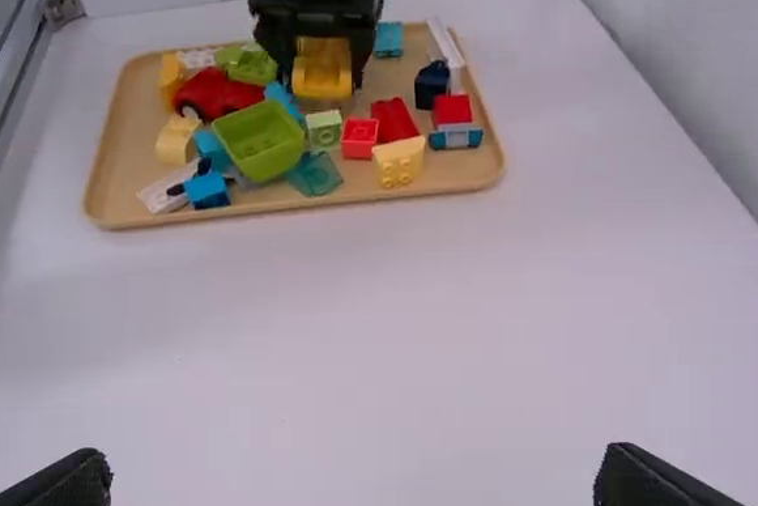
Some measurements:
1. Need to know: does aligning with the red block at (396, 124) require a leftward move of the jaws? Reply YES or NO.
NO
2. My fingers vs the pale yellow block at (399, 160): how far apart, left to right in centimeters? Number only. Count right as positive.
3.7
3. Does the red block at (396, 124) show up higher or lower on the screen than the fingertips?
higher
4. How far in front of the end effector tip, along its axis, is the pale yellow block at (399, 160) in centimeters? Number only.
36.8
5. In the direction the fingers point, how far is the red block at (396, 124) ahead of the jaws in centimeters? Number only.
41.8
